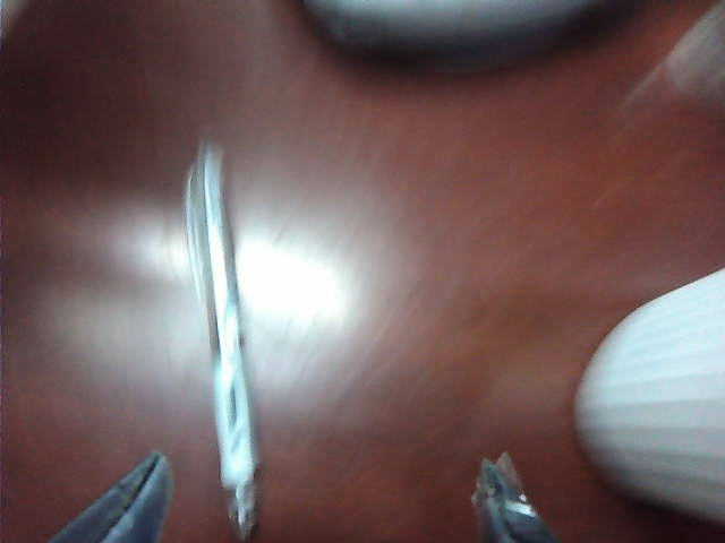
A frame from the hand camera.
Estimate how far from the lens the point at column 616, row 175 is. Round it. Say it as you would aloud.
nine inches

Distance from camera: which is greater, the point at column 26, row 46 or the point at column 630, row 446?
the point at column 26, row 46

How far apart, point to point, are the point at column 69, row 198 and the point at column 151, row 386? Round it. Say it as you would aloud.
three inches

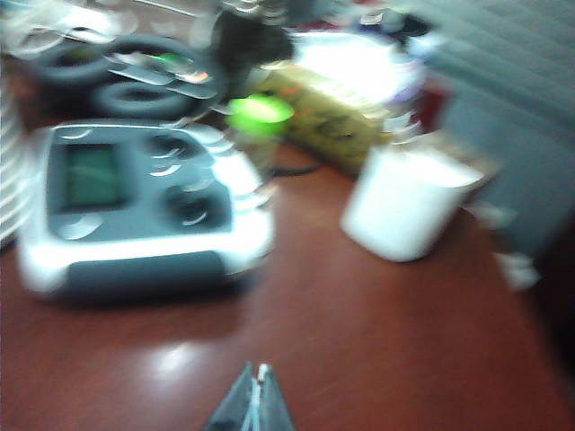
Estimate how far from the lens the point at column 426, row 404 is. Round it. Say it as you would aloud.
eleven inches

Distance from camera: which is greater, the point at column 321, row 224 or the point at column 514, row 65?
the point at column 514, row 65

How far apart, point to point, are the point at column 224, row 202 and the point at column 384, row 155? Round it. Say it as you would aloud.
seven inches

